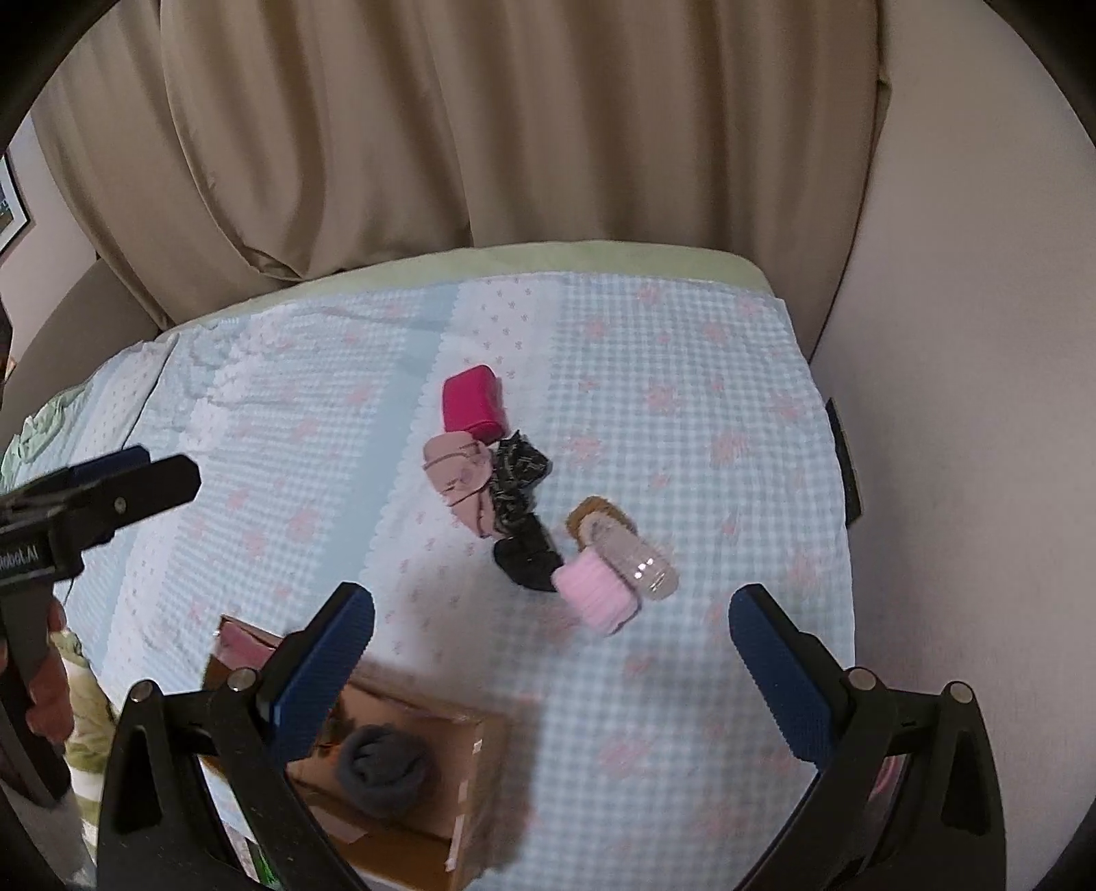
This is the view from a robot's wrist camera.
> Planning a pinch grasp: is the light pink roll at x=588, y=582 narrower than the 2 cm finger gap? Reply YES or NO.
NO
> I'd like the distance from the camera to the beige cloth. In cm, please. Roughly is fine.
56
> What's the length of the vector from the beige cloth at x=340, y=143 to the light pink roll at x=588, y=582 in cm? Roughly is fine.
88
